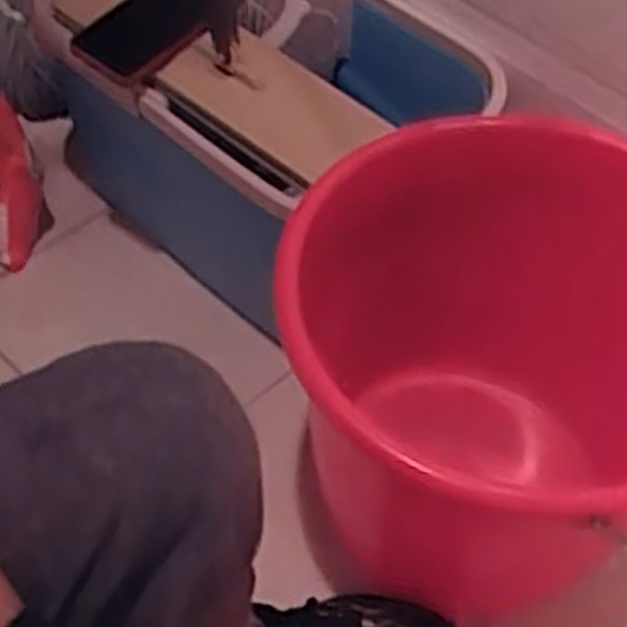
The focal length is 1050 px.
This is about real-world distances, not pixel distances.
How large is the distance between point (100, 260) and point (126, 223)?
5.2 centimetres

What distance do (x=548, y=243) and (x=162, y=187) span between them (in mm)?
385

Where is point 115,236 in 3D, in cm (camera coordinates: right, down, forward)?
(-22.7, -8.8, 119.6)

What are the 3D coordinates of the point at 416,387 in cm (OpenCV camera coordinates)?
(10.5, 7.5, 108.2)

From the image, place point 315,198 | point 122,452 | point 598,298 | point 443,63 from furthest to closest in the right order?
point 443,63 → point 598,298 → point 315,198 → point 122,452

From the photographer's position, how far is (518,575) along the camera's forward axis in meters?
0.899

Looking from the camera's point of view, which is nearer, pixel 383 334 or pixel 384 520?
pixel 384 520

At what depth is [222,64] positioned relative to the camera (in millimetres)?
936

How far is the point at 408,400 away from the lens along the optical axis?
109.0 centimetres

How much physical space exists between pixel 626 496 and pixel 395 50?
57.0 cm

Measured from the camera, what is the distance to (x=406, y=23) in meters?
1.048

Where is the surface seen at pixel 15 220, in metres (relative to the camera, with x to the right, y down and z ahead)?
(-0.314, -0.098, 1.094)

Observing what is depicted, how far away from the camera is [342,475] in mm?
909

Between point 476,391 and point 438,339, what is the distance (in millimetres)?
66

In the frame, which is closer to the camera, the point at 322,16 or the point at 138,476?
the point at 138,476

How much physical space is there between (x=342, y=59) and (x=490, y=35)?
187 millimetres

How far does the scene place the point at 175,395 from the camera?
46.6 cm

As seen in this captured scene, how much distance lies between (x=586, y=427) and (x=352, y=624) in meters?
0.315

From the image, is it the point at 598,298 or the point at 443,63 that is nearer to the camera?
the point at 598,298

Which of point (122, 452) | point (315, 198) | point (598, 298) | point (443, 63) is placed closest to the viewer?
point (122, 452)

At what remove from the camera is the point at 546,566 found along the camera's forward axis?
88.7 cm

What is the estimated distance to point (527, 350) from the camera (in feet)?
3.331

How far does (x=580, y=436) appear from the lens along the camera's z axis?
1026 mm
